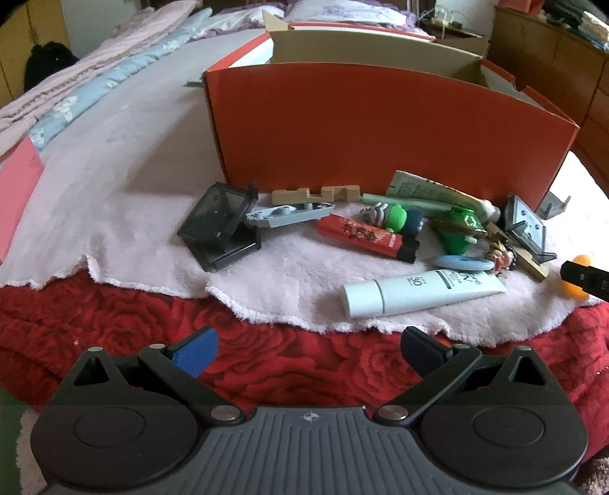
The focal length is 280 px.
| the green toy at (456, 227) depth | 21cm. |
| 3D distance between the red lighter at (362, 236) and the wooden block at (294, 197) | 7cm. |
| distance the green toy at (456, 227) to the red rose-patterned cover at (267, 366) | 18cm. |
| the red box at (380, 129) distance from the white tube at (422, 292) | 13cm. |
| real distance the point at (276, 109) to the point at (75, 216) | 29cm. |
